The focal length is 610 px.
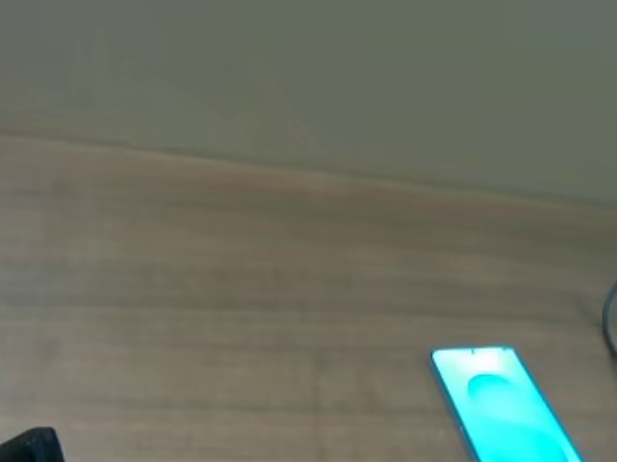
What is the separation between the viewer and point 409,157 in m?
0.668

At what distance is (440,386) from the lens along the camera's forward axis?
40.9 cm

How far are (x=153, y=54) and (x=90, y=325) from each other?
0.955ft

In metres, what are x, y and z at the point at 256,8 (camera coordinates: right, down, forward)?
(-0.047, -0.207, 0.574)

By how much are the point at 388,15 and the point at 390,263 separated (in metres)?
0.243

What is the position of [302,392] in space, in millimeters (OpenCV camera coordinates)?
(-3, 104, 389)

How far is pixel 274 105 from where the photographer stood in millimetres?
626

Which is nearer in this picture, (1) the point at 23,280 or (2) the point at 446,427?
(2) the point at 446,427

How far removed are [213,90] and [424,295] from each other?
295 millimetres

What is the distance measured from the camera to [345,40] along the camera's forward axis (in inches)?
23.38

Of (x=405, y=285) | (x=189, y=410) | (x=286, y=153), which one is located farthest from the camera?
(x=286, y=153)

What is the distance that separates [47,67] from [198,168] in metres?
0.165

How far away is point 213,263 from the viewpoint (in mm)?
492

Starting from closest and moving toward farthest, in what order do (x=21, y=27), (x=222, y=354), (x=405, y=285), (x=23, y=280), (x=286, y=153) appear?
(x=222, y=354), (x=23, y=280), (x=405, y=285), (x=21, y=27), (x=286, y=153)

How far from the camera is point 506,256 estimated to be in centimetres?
57.3

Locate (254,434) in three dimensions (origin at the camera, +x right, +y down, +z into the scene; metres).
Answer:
(-0.031, 0.120, 0.356)

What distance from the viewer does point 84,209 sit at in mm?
531

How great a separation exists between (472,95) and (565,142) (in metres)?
0.131

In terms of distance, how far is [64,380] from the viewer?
14.60 inches

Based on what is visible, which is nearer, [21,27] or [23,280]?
[23,280]

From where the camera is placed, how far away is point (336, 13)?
58.0 cm

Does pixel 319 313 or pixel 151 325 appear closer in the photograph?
pixel 151 325
